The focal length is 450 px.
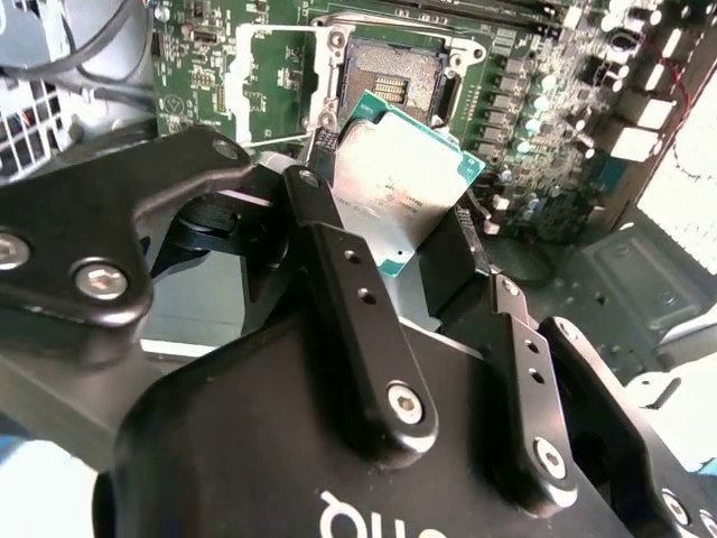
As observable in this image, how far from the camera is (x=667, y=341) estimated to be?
0.21 m

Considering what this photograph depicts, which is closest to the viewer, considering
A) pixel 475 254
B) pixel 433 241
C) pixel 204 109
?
pixel 475 254

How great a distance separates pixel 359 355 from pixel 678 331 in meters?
0.21

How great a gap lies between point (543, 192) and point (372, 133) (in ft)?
0.72

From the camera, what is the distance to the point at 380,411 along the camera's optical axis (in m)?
0.06

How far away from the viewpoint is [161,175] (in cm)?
8.7

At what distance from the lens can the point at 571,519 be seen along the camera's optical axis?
74 millimetres

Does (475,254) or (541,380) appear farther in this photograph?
(475,254)

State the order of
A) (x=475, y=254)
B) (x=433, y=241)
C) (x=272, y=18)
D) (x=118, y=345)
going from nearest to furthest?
(x=118, y=345) < (x=475, y=254) < (x=433, y=241) < (x=272, y=18)

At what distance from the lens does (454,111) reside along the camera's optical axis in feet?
0.90

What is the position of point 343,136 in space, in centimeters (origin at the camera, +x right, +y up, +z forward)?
(-0.4, 4.1, 13.9)

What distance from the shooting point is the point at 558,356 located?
0.12 m

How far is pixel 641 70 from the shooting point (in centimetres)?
26.1

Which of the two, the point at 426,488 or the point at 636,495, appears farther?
the point at 636,495

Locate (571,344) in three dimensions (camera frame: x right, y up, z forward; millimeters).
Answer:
(57, -20, 117)

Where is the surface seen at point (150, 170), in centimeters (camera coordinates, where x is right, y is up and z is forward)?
(-4.0, 1.9, 8.6)

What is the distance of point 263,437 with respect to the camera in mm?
59

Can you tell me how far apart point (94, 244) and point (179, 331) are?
0.15 m

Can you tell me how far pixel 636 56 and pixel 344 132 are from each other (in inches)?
8.78

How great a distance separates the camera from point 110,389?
0.205 feet

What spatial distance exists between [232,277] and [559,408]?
20.2 centimetres

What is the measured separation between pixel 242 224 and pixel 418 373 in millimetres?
59

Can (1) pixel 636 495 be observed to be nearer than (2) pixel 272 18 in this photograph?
Yes
